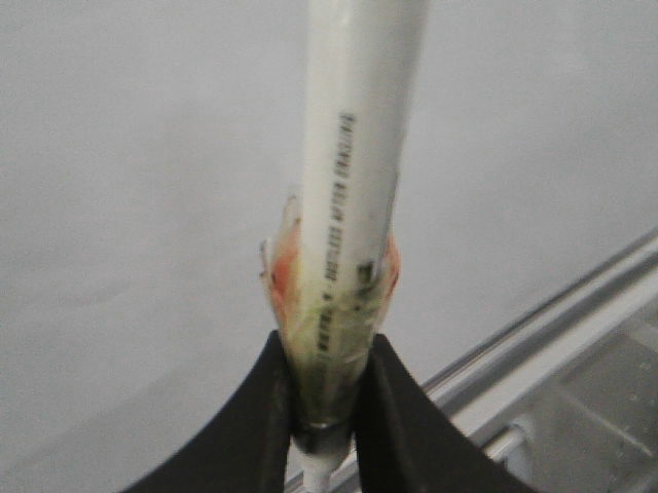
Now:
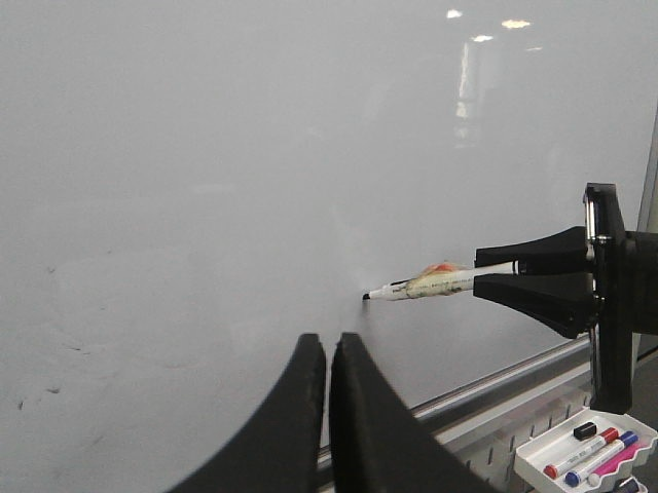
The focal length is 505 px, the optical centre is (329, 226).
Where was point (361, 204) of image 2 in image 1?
out of view
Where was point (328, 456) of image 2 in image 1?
on the gripper
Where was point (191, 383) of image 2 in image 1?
[161, 316]
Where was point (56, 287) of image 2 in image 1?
out of view
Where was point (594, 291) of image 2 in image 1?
moved
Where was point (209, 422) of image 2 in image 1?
[231, 379]
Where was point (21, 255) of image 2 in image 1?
out of view
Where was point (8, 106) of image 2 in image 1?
out of view
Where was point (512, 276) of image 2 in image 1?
moved
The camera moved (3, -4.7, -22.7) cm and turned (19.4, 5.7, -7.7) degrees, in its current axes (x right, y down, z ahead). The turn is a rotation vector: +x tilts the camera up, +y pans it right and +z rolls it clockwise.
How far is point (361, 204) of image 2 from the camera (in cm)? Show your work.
Match in image 1: out of view, so can't triangulate
Depth ≈ 38.9 cm
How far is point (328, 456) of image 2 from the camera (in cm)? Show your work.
Match in image 1: it moves with the camera, so can't triangulate
Depth ≈ 10.2 cm
